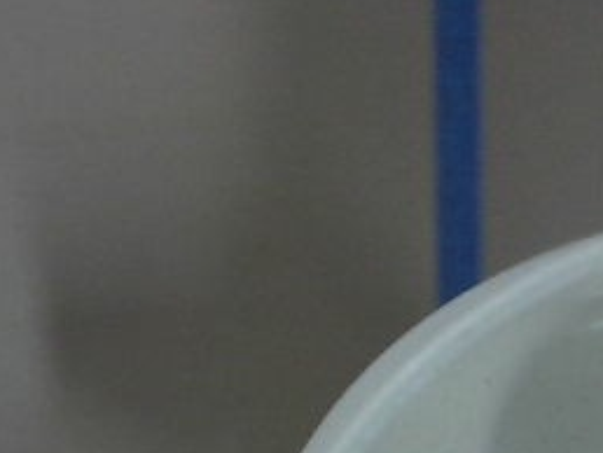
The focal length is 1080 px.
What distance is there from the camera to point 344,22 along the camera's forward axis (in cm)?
23.9

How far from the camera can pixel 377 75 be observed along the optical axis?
0.241 m

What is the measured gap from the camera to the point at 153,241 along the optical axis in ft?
0.769

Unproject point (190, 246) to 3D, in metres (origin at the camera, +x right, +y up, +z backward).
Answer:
(-0.024, -0.004, -0.236)

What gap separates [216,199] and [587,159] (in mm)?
82

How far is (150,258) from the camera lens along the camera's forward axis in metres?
0.235

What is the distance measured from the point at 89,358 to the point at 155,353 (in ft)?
0.048

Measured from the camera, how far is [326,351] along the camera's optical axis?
0.799 feet

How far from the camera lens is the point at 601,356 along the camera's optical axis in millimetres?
204

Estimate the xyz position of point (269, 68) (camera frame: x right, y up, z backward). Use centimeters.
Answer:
(-0.7, 3.3, -23.6)

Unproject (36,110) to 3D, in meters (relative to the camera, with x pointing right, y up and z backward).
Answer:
(-0.056, 0.025, -0.228)

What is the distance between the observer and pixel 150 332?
0.236 m

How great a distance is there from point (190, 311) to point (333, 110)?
0.053m

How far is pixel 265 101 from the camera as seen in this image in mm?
237

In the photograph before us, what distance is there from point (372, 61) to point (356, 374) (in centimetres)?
6.8

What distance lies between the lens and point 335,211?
24.1 cm

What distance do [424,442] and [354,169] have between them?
6.8 cm

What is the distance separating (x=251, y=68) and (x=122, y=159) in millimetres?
33
